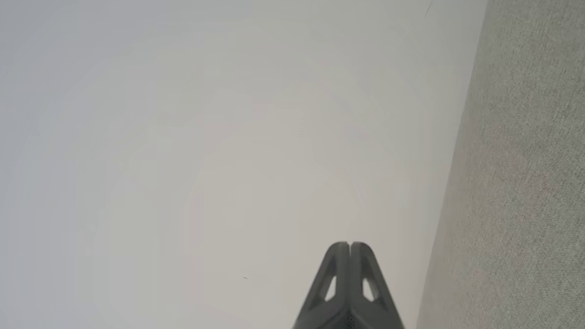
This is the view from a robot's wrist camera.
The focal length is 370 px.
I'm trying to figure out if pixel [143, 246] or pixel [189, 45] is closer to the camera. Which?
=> pixel [189, 45]
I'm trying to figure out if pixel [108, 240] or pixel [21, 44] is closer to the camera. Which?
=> pixel [21, 44]
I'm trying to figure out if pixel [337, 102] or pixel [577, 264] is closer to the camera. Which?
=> pixel [577, 264]
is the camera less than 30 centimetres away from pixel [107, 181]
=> no
